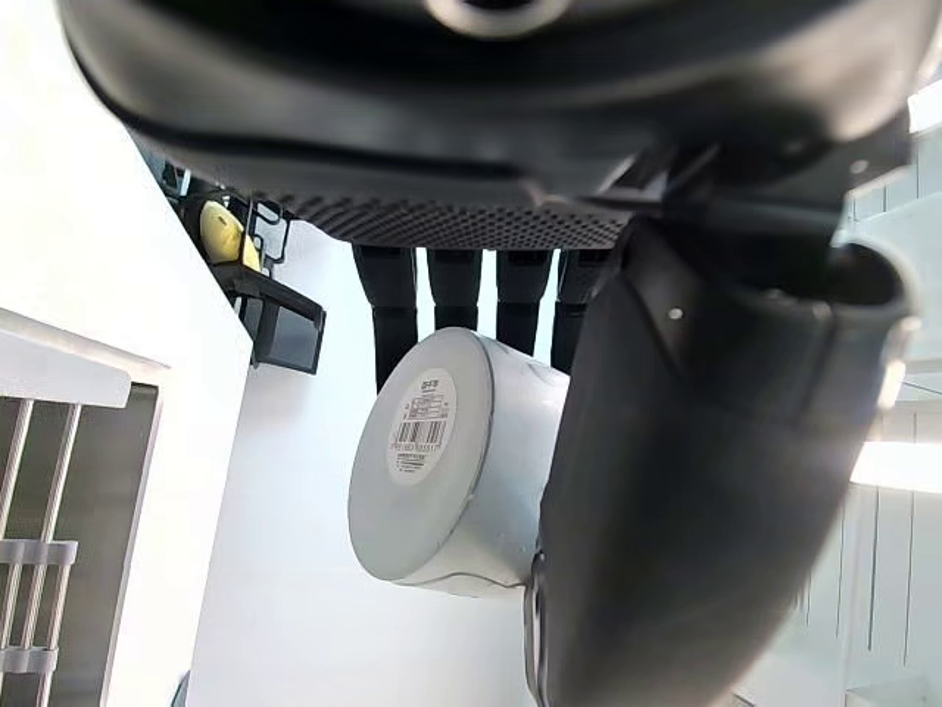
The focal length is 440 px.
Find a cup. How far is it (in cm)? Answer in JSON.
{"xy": [440, 458], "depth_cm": 10.1}
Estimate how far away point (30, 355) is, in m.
0.221
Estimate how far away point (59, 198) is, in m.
0.232
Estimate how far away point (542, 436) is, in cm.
9.9
